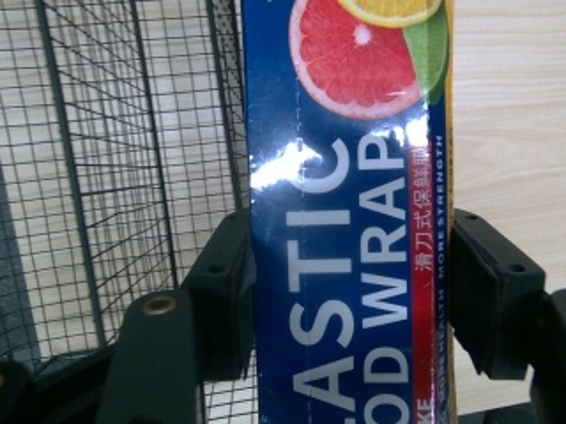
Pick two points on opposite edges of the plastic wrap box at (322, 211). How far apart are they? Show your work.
True size ~ 4.2 cm
Edges: (250, 212), (446, 211)
Size in the image = sqrt((446 - 250)**2 + (212 - 211)**2) = 196 px
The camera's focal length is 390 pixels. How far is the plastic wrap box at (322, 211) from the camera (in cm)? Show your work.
Distance = focal length * true size / size in the image = 390 * 4.2 / 196 = 8.4 cm
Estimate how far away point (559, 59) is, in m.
0.344
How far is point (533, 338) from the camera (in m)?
0.071
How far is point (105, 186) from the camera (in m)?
0.308
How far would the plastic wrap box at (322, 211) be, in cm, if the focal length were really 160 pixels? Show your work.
Distance = focal length * true size / size in the image = 160 * 4.2 / 196 = 3.4 cm
